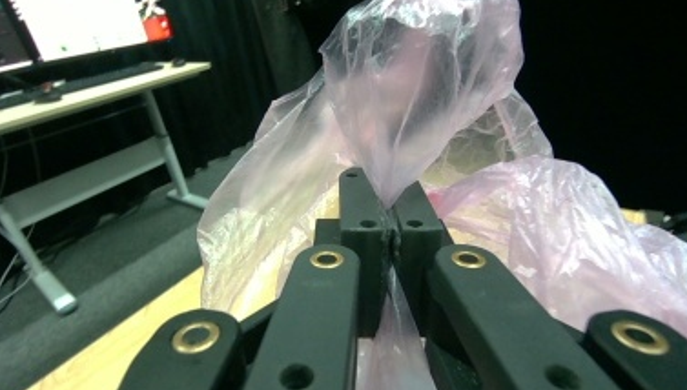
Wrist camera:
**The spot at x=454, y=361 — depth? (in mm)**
75 mm.

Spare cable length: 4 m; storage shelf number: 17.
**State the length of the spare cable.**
4 m

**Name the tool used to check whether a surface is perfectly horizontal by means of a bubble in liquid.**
A spirit level.

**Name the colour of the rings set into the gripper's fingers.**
The rings are a brassy gold colour.

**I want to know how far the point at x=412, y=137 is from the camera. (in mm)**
98 mm.

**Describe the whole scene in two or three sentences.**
A black gripper is pinching thin, see-through pinkish plastic above a light wooden surface. To the left, a desk with metal legs holds a keyboard and a lit screen. Dark curtains or a dark backdrop fill much of the background.

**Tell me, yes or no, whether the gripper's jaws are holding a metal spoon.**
No, they aren't.

